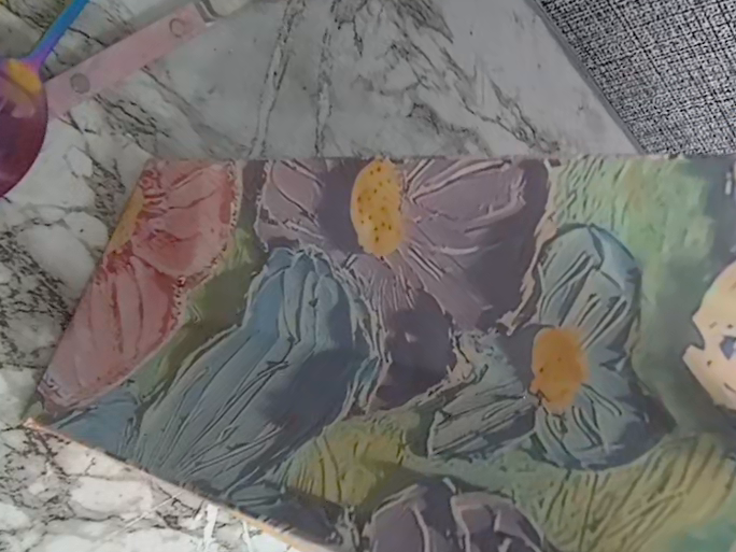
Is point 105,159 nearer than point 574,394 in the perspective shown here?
No

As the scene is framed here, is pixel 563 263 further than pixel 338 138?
No

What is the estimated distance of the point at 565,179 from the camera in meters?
0.159

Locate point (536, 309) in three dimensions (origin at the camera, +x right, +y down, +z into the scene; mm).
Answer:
(38, 7, 154)

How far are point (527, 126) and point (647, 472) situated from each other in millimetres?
391

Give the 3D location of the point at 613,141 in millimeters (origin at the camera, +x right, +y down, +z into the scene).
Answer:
(202, -102, 559)

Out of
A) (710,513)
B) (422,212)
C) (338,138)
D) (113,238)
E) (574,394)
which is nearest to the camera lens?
(710,513)

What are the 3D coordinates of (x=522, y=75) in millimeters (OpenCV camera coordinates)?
(109, -128, 484)

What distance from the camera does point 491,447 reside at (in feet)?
0.488

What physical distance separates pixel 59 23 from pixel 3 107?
1.63 inches

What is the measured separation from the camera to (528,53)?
48.7cm

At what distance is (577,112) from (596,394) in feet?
1.398

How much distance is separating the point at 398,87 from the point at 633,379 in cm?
30.3

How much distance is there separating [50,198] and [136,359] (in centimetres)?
7.8

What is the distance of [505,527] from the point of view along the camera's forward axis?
137 mm

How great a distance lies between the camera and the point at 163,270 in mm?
276

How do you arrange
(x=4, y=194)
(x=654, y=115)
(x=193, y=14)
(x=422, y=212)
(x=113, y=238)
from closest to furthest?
(x=422, y=212)
(x=4, y=194)
(x=113, y=238)
(x=193, y=14)
(x=654, y=115)

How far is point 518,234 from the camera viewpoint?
0.539 feet

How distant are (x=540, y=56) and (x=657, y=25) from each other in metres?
0.099

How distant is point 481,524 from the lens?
0.141 meters

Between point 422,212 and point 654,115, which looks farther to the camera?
point 654,115

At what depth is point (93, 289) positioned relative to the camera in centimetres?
30.6

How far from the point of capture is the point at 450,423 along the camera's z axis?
0.158 meters
